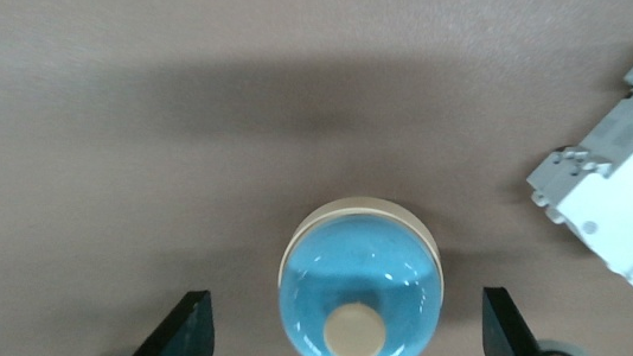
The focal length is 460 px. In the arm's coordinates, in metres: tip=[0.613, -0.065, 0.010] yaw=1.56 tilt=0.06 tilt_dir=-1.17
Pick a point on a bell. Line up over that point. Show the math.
Bell: at (362, 304)
Where the gripper would land: (346, 297)
Offset right in the picture ≈ 0.007 m
Offset up in the picture ≈ 0.006 m
Picture right, in the arm's axes = (cos(yaw), sin(yaw)) = (cos(1.56), sin(1.56)) = (0.011, 1.000)
Picture up, in the arm's axes = (-sin(yaw), cos(yaw)) = (-1.000, 0.011)
Move = offset right × picture right + offset up × picture up = 0.007 × (0.011, 1.000) + 0.006 × (-1.000, 0.011) = (-0.006, 0.007) m
New position = tip + move = (0.613, -0.065) + (-0.006, 0.007) = (0.607, -0.058) m
Distance to move = √((-0.006)² + 0.007²) = 0.009 m
Lined up already (within 0.02 m)? 0.009 < 0.02, so yes
